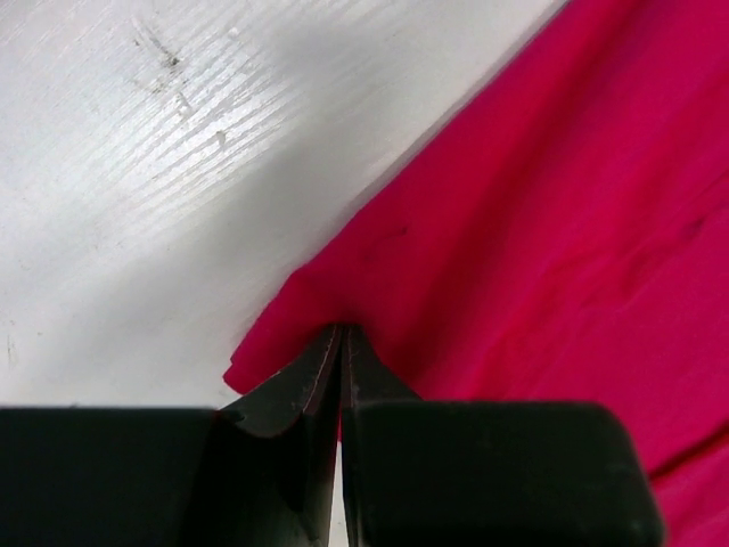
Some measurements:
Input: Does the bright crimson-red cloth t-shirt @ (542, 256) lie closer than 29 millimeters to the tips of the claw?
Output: no
